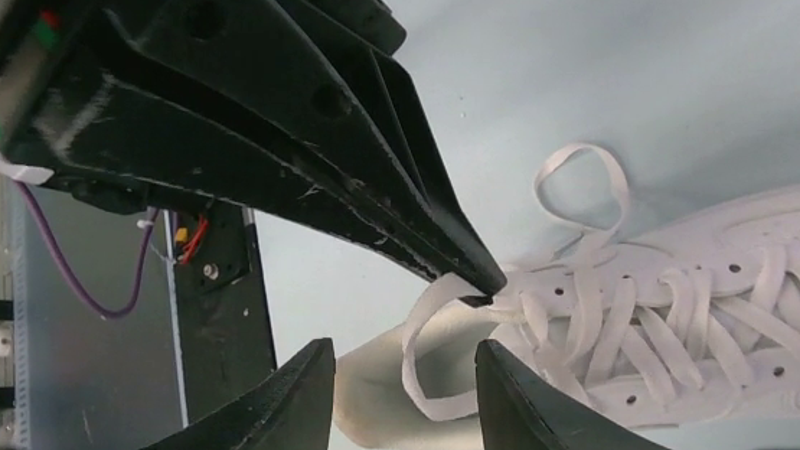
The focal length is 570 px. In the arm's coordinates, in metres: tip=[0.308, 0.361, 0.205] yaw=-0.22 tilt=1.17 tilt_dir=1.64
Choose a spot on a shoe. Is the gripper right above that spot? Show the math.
Shoe: pixel (724, 313)
Spot straight below the gripper: (608, 371)
Offset right in the picture ≈ 0.065 m
Offset up in the picture ≈ 0.016 m
Picture right, in the arm's axes = (cos(yaw), sin(yaw)) = (cos(-0.22), sin(-0.22)) = (0.976, -0.218)
Picture up, in the arm's axes = (-sin(yaw), cos(yaw)) = (0.218, 0.976)
Move = offset right × picture right + offset up × picture up = 0.065 × (0.976, -0.218) + 0.016 × (0.218, 0.976) = (0.067, 0.001) m
Goal = tip + move = (0.308, 0.361) + (0.067, 0.001) = (0.375, 0.362) m
Length of the move = √(0.067² + 0.001²) = 0.067 m
Lined up (within 0.02 m)? 0.067 ≥ 0.02, so no
